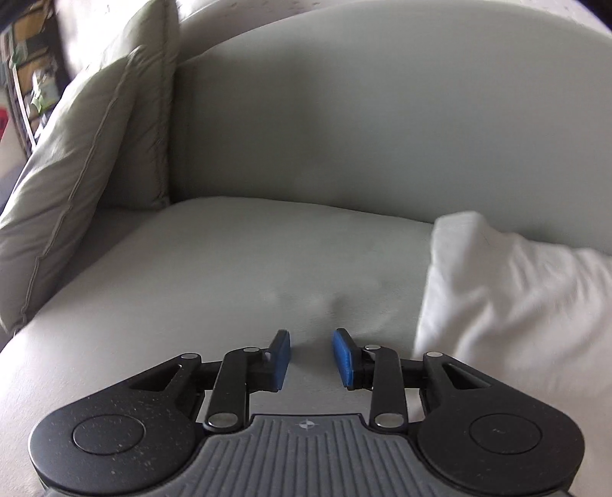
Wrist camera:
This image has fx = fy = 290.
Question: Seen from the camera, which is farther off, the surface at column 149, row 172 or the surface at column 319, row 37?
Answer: surface at column 149, row 172

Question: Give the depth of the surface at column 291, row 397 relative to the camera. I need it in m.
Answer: 0.120

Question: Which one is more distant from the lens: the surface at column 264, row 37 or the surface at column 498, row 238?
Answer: surface at column 264, row 37

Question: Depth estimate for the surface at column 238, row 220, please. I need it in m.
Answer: 0.259

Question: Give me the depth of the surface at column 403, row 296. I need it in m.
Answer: 0.160

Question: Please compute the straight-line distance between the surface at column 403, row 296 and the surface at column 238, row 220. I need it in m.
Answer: 0.167

